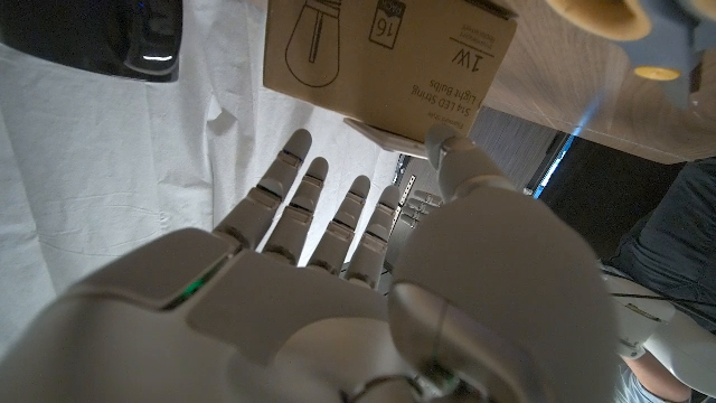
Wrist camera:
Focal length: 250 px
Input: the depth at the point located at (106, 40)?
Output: 0.146 meters
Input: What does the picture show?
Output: A pale robotic hand reaches toward a printed cardboard box, with white cloth on the left and a wooden surface at the upper right.
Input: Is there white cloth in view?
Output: Yes, on the left.
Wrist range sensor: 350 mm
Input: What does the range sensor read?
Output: 350 mm
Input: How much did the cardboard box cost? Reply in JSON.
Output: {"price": null, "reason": "can't tell from a photo"}
